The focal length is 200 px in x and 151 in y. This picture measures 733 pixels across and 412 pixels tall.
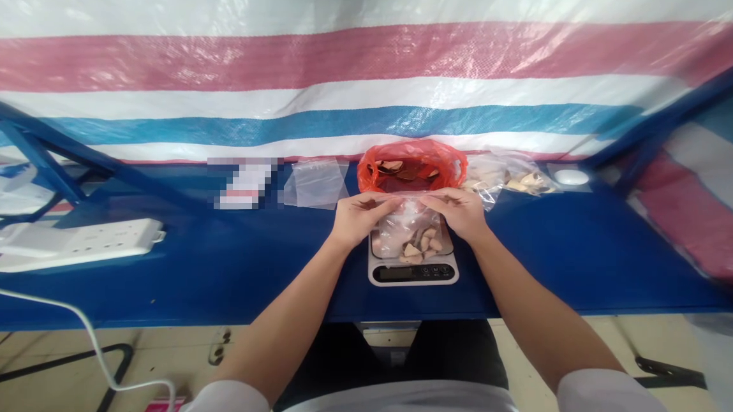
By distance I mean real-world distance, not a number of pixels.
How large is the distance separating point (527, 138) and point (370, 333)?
1046 mm

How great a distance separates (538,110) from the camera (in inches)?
13.35

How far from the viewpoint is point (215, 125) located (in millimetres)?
388

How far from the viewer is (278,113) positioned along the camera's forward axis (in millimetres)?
345

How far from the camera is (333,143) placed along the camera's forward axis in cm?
44.6

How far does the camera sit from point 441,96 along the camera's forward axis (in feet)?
1.03

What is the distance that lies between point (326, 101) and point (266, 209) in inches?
12.33

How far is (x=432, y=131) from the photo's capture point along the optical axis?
15.13 inches

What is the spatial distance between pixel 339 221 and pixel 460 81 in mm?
336

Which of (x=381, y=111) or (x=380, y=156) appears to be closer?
(x=381, y=111)

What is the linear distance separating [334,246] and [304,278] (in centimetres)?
6.0

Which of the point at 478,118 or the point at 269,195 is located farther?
the point at 269,195

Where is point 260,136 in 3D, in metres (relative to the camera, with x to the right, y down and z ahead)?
(-0.201, -0.177, 0.402)

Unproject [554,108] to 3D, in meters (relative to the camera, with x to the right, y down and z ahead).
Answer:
(0.353, -0.244, 0.338)

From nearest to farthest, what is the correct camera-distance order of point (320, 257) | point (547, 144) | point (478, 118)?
point (320, 257) < point (478, 118) < point (547, 144)

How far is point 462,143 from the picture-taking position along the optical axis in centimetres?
41.8

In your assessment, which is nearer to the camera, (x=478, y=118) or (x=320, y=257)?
(x=320, y=257)

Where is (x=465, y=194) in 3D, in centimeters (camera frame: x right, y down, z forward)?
(14.0, -2.1, 27.3)

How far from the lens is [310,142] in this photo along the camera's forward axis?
0.44 m

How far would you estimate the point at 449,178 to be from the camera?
0.38 meters

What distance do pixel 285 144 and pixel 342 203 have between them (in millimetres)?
272

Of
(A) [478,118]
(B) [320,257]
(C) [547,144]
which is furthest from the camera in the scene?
(C) [547,144]

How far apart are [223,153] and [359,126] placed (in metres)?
0.31
